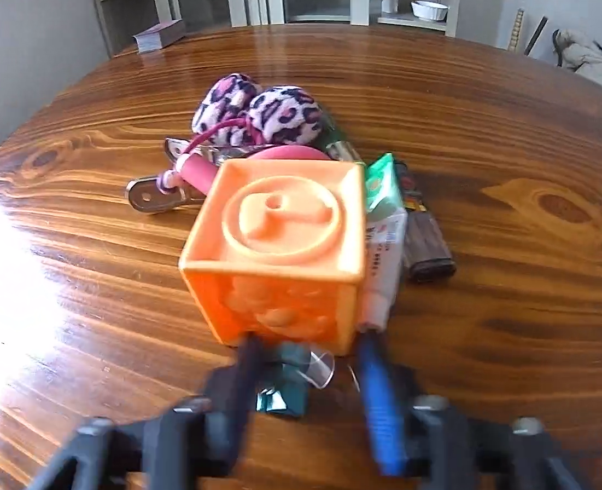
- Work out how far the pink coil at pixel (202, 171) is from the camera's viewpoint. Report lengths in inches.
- About 6.2 inches
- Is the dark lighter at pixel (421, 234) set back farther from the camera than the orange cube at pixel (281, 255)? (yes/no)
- Yes
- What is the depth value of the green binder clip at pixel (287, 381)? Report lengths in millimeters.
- About 112 millimeters
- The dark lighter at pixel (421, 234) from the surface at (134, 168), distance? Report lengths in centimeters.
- About 20.2 centimeters
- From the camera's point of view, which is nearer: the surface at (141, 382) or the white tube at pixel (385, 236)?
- The surface at (141, 382)
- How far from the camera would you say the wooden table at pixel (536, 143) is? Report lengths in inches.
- About 9.1 inches
